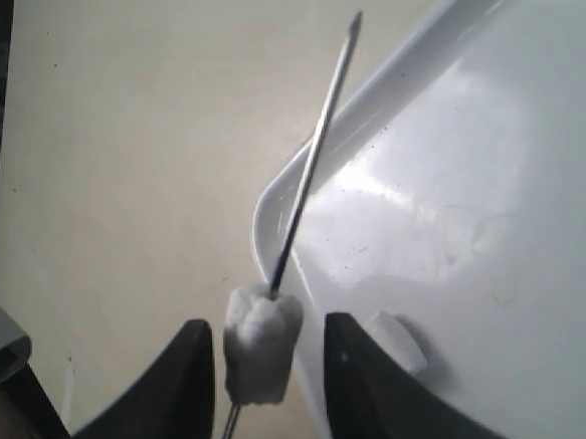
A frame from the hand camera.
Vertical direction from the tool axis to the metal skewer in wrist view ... up
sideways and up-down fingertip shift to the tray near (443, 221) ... 0.065 m to the right, 0.009 m up
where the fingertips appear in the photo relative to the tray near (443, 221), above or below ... below
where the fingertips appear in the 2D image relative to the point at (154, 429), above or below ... above
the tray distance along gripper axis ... 0.068 m
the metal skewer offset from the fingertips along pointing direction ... 0.128 m
